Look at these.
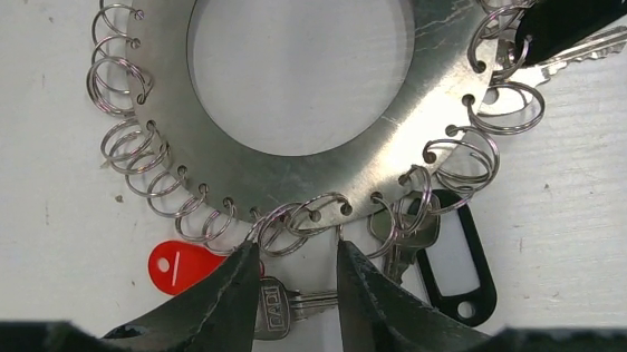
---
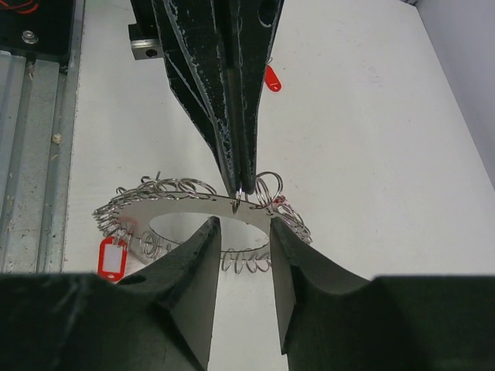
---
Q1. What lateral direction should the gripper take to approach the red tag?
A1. left

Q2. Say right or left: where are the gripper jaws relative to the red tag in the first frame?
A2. right

